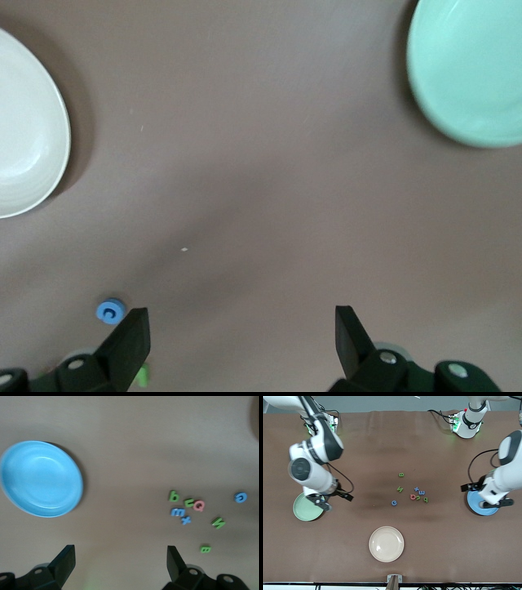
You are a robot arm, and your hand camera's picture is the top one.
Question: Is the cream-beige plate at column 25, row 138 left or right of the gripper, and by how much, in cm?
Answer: That's 24.0 centimetres left.

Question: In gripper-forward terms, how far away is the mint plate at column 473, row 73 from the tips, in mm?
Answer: 175 millimetres forward.

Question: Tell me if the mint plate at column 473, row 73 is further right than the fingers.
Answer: yes

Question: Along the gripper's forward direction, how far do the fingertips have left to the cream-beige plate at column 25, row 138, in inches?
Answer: Approximately 7.2 inches.

